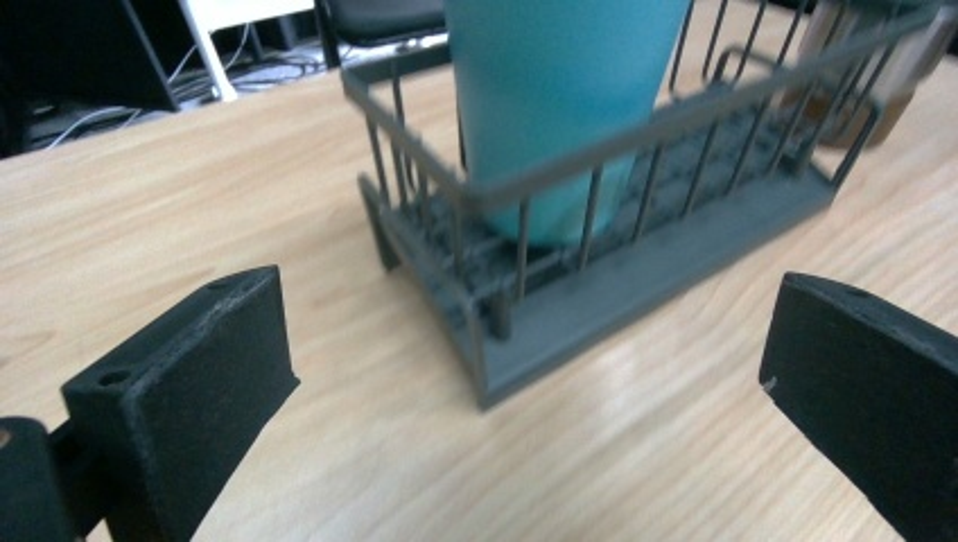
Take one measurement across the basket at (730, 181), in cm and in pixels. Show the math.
Actual size ~ 24.8 cm
Edge pixels: (376, 241), (855, 160)
Apparent size = sqrt((855 - 376)**2 + (241 - 160)**2) = 486 px
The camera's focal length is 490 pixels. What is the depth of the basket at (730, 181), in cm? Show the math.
Distance from the camera = focal length * actual size / apparent size = 490 * 24.8 / 486 = 25.0 cm
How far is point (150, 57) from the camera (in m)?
1.302
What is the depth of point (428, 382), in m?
0.200
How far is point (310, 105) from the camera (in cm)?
37.6
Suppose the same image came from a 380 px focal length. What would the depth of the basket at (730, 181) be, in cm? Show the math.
Distance from the camera = focal length * actual size / apparent size = 380 * 24.8 / 486 = 19.4 cm
